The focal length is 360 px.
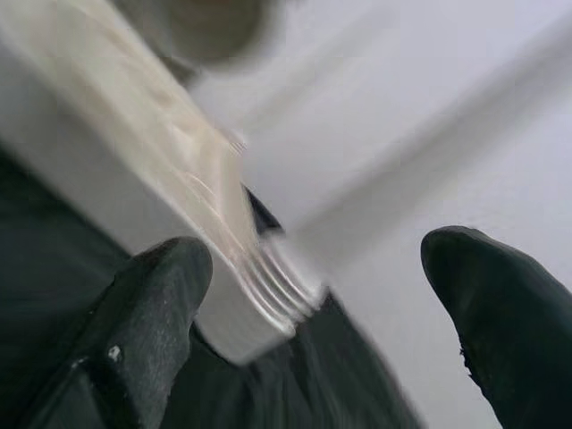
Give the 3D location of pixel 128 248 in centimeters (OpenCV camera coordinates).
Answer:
(-7.3, 1.8, 16.8)

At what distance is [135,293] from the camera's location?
6.8 centimetres

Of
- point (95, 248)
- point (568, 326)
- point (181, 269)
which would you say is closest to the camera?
point (568, 326)

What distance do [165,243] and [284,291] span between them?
0.126 metres

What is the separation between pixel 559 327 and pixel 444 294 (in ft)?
0.103

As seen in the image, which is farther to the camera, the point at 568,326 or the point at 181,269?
the point at 181,269

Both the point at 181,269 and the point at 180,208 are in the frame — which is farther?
the point at 180,208

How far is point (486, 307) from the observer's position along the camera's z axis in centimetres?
7.5

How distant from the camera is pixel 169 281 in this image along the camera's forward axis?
7.6 centimetres

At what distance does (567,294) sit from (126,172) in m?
0.148

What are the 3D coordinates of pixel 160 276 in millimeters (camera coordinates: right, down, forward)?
(-26, 14, 74)

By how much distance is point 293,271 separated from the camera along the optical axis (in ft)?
0.692

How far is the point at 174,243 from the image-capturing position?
0.089 m

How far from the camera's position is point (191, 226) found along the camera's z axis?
0.171 meters

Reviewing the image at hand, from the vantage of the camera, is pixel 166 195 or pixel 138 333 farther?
pixel 166 195

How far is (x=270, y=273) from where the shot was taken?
20.2 cm

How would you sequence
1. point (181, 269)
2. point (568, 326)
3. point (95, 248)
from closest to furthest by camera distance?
point (568, 326), point (181, 269), point (95, 248)

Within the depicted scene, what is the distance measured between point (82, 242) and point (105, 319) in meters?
0.107

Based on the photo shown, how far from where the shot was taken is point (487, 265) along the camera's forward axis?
79 mm

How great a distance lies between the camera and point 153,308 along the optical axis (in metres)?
0.068

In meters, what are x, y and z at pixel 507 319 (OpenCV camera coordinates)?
(0.043, 0.021, 0.069)

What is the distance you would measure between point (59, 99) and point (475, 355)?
0.164 m
